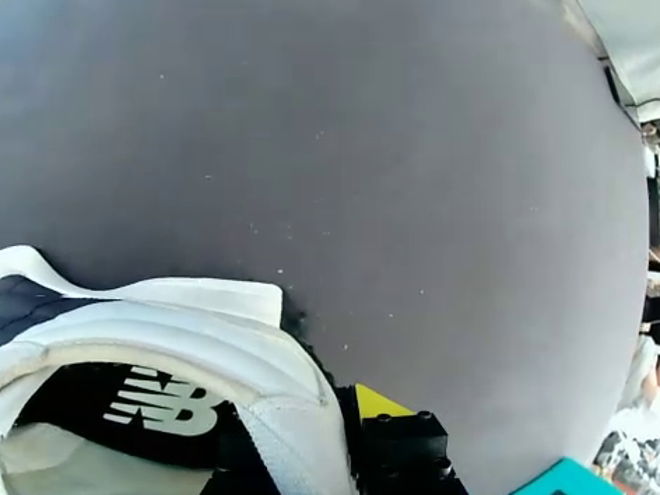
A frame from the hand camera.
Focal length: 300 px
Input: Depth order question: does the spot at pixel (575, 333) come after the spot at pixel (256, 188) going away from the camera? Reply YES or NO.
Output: YES
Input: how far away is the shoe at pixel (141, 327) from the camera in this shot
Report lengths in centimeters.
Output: 6.8 cm
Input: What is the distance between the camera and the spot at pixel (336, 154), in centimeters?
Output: 15.8 cm
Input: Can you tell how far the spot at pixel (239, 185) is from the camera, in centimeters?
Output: 14.6 cm
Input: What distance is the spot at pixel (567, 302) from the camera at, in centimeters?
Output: 21.8 cm
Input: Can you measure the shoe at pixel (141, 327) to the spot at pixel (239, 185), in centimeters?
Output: 9.5 cm
